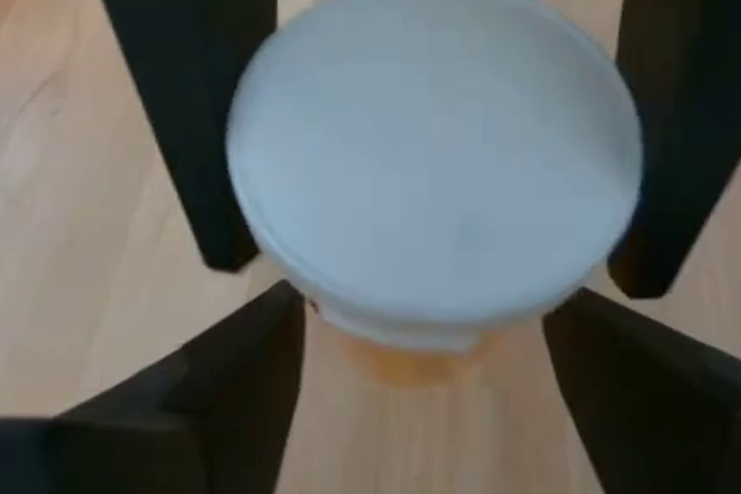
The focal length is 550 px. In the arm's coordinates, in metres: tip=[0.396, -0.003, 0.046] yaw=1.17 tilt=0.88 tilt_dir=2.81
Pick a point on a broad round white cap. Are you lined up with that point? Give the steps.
Broad round white cap: pixel (435, 143)
Going straight down, the gripper lands at: (428, 306)
Offset right in the image ≈ 0.002 m
Offset up in the image ≈ -0.004 m
Image right, in the arm's axes = (cos(yaw), sin(yaw)) = (cos(1.17), sin(1.17)) = (0.390, 0.921)
Image up, in the arm's axes = (-sin(yaw), cos(yaw)) = (-0.921, 0.390)
Move = offset right × image right + offset up × image up = 0.002 × (0.390, 0.921) + (-0.004) × (-0.921, 0.390) = (0.004, 0.000) m
Goal = tip + move = (0.396, -0.003) + (0.004, 0.000) = (0.400, -0.003) m
Distance to move = √(0.004² + 0.000²) = 0.004 m
Lined up (within 0.02 m)? 0.004 < 0.02, so yes
